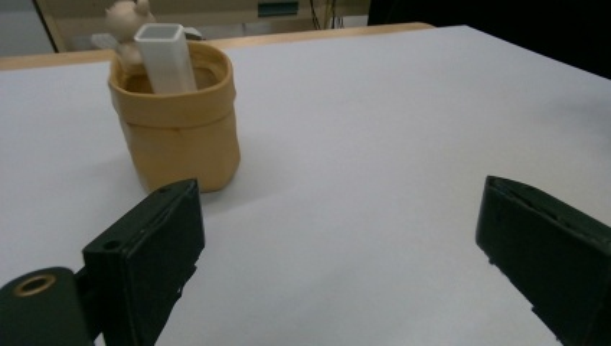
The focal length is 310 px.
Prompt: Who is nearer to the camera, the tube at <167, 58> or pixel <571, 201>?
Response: tube at <167, 58>

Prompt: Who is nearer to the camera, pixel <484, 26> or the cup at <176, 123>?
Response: cup at <176, 123>

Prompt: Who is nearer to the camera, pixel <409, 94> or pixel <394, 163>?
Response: pixel <394, 163>

